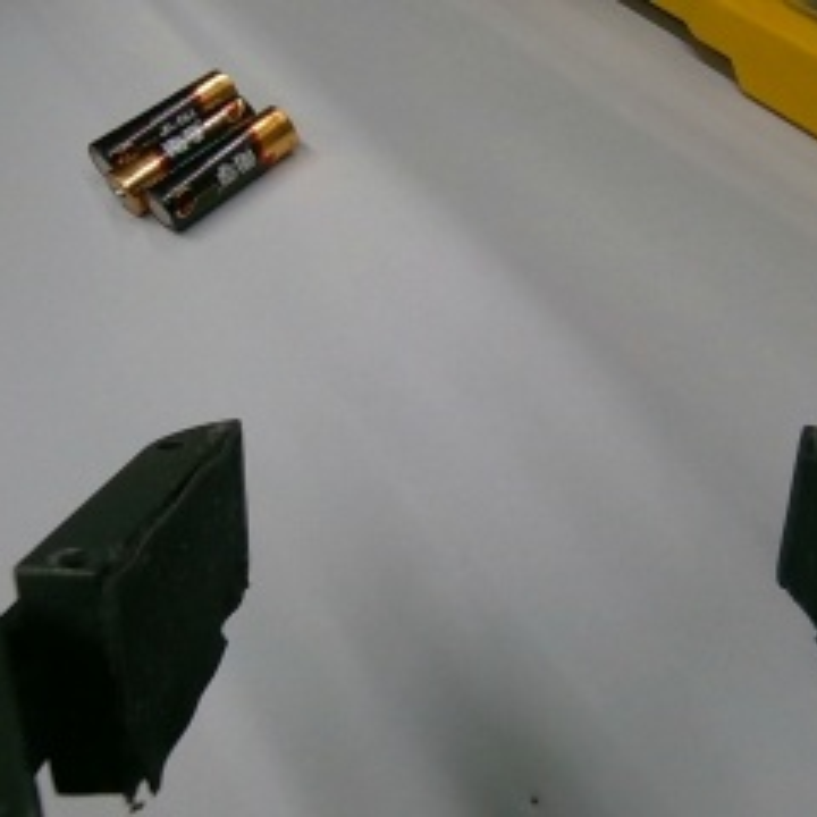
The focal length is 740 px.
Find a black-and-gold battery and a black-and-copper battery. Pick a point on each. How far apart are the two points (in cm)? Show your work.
Black-and-gold battery: at (199, 137), depth ≈ 22.2 cm
Black-and-copper battery: at (205, 182), depth ≈ 21.6 cm
Difference across the image ≈ 1.6 cm
Depth difference = 22.2 - 21.6 = 0.6 cm
Straight-line distance = √(difference across the image² + depth difference²) = √(1.6² + 0.6²) = 1.7 cm
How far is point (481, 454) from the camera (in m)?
0.174
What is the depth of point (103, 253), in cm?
21.5
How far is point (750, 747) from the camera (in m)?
0.138
